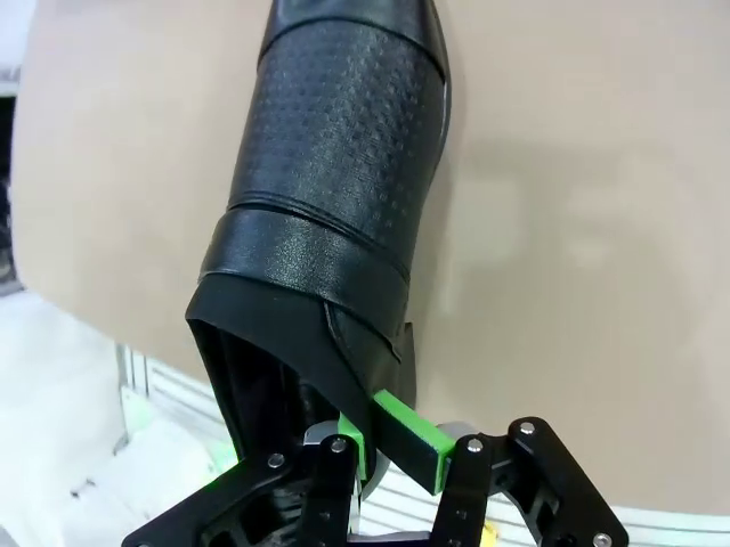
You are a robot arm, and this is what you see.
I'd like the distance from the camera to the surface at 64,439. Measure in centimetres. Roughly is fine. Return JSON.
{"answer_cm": 119}
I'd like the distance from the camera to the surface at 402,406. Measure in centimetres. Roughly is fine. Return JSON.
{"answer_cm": 12}
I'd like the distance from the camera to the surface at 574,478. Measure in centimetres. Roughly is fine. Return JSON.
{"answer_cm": 9}
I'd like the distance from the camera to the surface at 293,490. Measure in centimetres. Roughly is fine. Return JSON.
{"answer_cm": 10}
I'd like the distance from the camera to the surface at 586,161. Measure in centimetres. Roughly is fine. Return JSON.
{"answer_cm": 18}
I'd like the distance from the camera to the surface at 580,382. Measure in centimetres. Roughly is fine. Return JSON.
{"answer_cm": 21}
